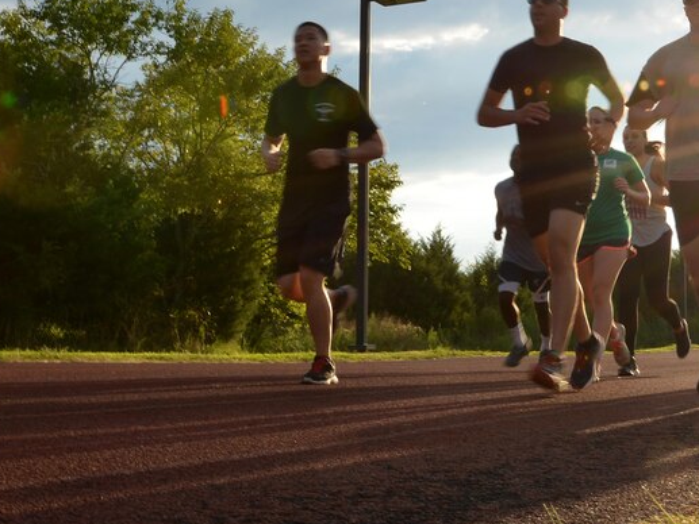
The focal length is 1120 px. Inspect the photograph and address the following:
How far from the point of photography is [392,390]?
7.39m

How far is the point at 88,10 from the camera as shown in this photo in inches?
1808

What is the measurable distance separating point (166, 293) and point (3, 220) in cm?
403

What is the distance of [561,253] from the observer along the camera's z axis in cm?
670

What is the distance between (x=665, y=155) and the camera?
20.6 ft

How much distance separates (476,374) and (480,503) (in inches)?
253

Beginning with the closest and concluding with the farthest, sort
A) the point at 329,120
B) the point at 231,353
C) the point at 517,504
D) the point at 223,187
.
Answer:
1. the point at 517,504
2. the point at 329,120
3. the point at 231,353
4. the point at 223,187

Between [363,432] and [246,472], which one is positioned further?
[363,432]

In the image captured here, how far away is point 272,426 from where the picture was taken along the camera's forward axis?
5.11m

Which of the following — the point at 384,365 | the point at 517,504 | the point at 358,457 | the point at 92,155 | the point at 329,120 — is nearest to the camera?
the point at 517,504

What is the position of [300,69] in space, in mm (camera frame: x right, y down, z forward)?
(-316, -1260, 7334)

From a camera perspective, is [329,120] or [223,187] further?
[223,187]

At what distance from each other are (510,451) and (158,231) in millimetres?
22055

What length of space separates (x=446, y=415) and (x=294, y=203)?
212cm

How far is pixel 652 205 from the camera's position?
30.6 feet

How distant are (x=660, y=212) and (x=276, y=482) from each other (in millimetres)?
7637

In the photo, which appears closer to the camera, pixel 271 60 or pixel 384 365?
pixel 384 365

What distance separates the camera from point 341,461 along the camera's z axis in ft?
13.5

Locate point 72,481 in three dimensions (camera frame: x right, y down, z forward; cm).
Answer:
(-86, 68, 366)

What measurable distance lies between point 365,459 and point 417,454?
0.25 meters

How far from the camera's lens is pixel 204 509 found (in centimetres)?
323

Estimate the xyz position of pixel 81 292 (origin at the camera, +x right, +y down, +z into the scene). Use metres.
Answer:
(-5.15, 0.57, 22.40)

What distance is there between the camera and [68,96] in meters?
45.7
